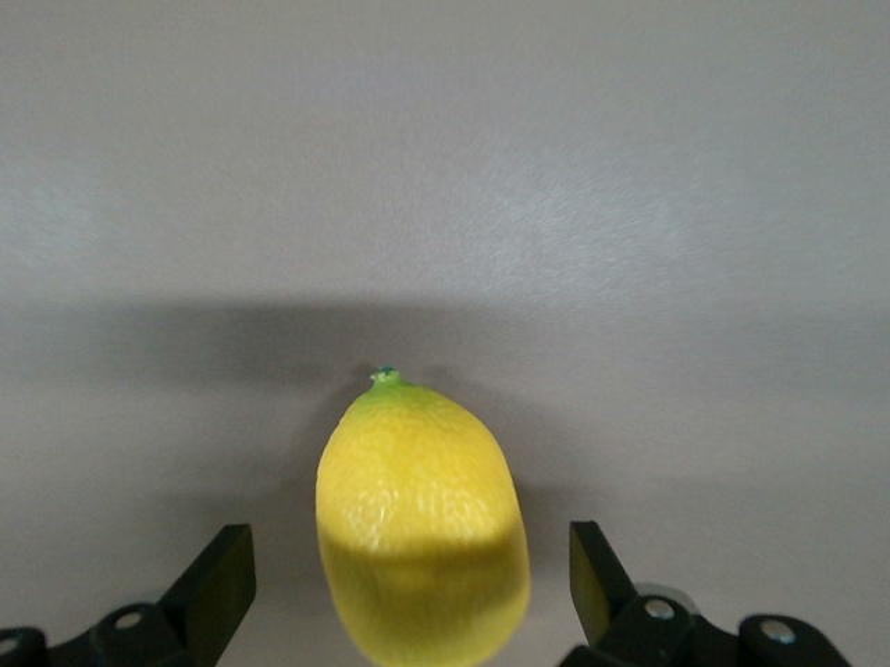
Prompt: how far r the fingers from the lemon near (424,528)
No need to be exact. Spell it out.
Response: Three centimetres

